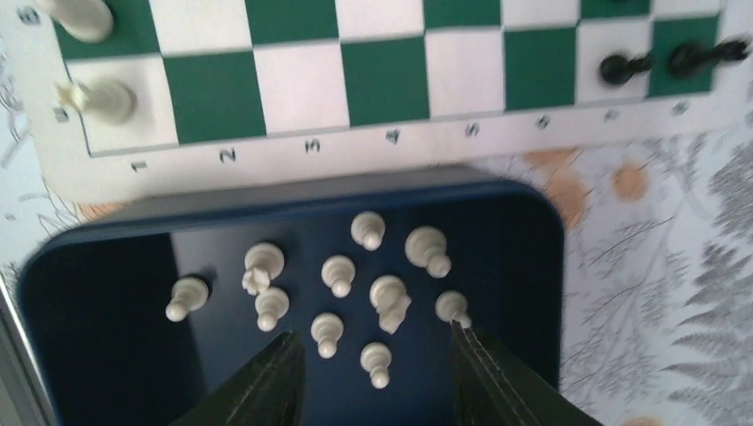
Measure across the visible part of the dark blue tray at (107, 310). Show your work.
Actual span: about 18.2 cm
Opposite edges: (19, 298), (560, 296)
Span in the image = sqrt((560 - 19)^2 + (298 - 296)^2) = 541 px
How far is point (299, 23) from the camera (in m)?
0.160
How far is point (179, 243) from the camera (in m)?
0.175
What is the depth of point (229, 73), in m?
0.161
